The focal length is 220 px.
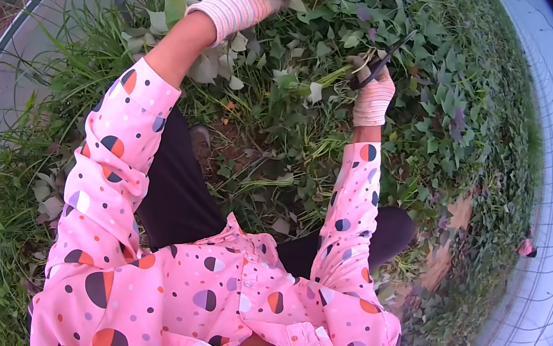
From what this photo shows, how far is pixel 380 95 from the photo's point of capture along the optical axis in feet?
1.095

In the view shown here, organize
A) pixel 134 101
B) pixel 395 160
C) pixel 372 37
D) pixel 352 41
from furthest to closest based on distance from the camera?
pixel 395 160 → pixel 372 37 → pixel 352 41 → pixel 134 101

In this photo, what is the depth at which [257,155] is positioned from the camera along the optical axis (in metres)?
0.745

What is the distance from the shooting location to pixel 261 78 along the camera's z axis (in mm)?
682

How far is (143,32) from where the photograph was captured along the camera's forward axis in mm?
292

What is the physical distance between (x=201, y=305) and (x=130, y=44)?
443 mm

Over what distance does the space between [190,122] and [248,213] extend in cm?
34.8

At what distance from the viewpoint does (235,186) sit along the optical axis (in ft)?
2.216

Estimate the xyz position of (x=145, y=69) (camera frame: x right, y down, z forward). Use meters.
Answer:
(-0.130, -0.107, 0.175)

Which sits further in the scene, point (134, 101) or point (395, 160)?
point (395, 160)

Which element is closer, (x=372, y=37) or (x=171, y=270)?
(x=171, y=270)

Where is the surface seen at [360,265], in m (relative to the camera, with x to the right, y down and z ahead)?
(0.136, 0.145, 0.312)

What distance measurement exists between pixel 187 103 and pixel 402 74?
0.732 m

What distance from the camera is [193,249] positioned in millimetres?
275

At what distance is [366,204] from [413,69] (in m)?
0.578

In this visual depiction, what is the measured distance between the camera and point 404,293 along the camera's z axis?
43.80 inches

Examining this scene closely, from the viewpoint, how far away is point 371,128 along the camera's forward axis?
1.171ft

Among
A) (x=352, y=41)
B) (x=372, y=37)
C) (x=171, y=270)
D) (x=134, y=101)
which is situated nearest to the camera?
(x=134, y=101)

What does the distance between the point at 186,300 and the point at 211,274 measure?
6.6 cm

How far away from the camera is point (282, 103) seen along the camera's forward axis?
1.841 ft

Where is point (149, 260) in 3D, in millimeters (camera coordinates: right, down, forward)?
(-109, 75, 155)

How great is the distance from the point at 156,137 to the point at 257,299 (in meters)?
0.232
